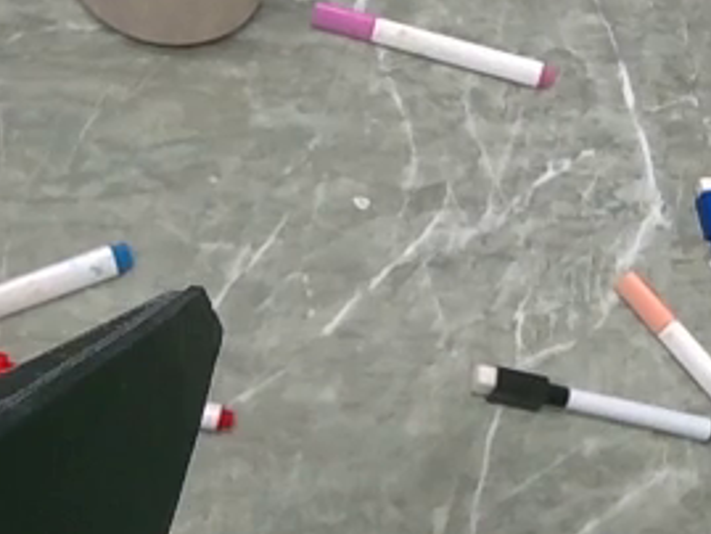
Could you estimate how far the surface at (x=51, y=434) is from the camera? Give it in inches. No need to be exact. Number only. 4
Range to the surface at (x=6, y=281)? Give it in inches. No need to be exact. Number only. 17
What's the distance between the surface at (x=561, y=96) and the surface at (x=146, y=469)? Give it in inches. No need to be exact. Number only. 16
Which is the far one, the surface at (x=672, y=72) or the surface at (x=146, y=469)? surface at (x=672, y=72)
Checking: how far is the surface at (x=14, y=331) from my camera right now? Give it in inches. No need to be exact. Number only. 17
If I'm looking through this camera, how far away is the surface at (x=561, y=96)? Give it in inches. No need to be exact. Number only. 20
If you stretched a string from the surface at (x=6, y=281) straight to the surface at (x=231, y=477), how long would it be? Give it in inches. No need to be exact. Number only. 5
